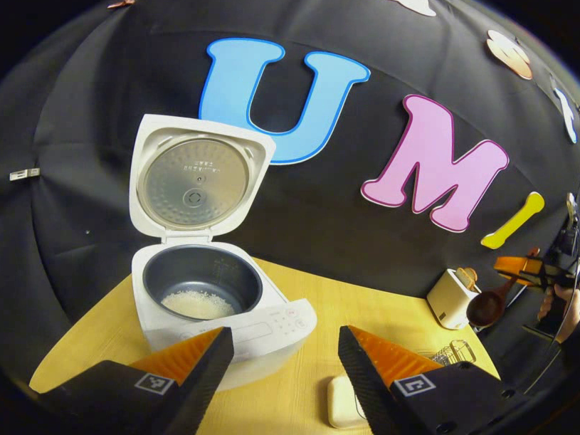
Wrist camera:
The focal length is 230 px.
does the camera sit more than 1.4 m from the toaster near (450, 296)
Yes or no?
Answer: no
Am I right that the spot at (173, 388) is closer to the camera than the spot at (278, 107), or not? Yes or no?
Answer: yes
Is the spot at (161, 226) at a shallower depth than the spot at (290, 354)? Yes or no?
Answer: no
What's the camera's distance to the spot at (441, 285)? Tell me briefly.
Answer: 0.650 m or so.
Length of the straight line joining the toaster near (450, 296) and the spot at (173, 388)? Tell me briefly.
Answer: Roughly 0.821 m in a straight line.
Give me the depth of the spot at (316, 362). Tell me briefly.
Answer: 0.376 m, roughly.
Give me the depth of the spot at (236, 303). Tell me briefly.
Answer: Depth: 0.421 m.
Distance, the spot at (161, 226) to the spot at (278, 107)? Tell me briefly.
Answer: 0.341 m or so.
